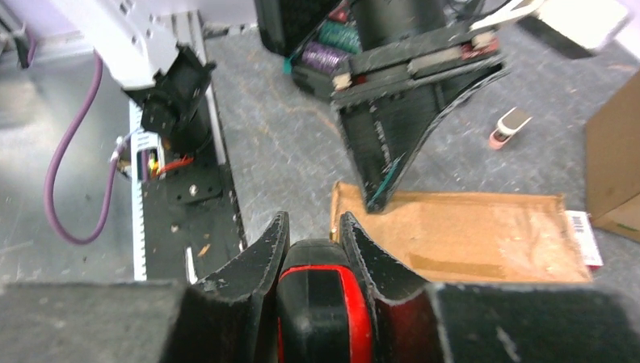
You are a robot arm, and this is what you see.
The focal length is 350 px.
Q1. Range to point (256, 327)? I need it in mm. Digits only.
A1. 65

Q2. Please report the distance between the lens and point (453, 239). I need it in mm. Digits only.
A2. 230

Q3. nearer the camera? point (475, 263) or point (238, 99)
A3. point (475, 263)

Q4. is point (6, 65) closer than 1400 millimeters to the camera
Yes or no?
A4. yes

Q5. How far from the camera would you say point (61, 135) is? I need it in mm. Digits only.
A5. 513

